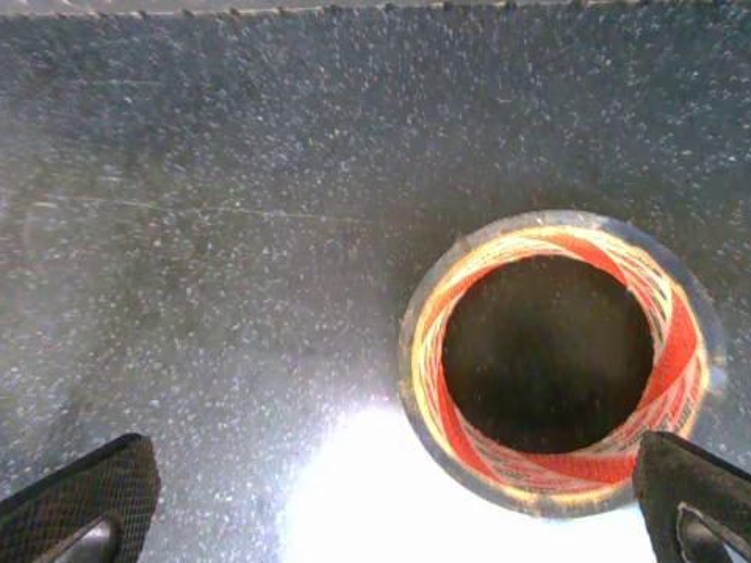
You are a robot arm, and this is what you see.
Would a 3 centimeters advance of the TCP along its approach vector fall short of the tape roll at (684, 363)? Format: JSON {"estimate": true}
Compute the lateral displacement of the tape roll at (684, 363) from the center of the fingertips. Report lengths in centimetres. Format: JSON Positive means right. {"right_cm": 8.3}
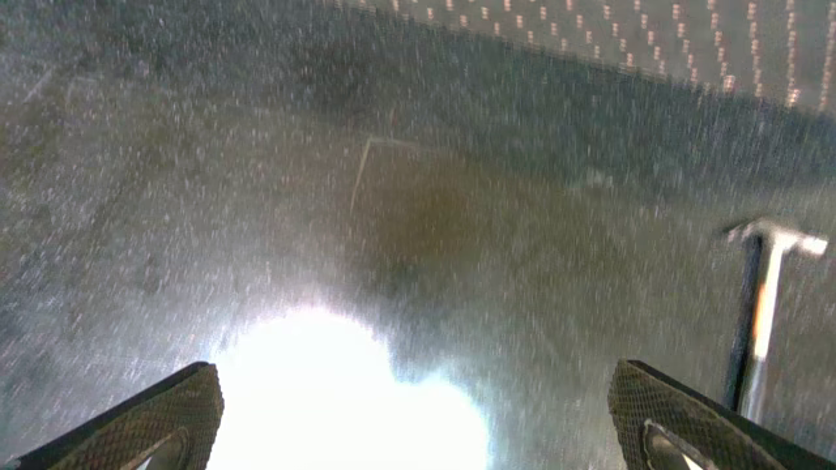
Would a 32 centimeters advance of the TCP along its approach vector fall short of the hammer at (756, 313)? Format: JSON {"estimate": false}
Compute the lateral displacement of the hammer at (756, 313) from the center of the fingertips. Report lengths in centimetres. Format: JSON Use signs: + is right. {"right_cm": 25.0}
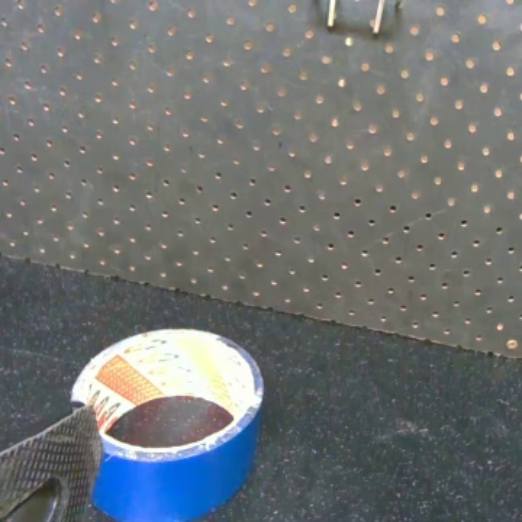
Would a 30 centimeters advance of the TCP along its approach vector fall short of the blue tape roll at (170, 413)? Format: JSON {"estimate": false}
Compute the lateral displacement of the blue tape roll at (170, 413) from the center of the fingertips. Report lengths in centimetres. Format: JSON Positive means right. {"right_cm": -9.4}
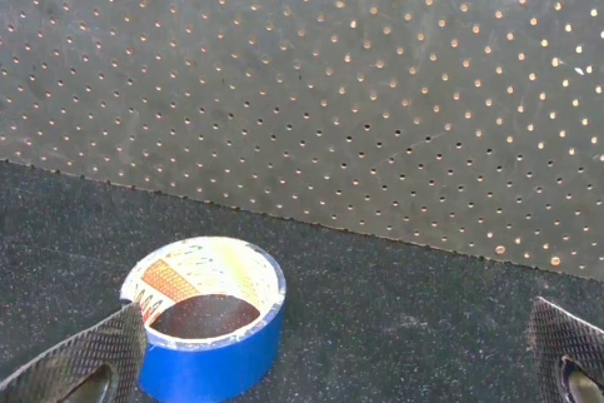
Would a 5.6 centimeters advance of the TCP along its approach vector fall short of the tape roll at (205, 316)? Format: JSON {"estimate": true}
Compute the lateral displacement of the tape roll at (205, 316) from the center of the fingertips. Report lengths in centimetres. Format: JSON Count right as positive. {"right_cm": -9.2}
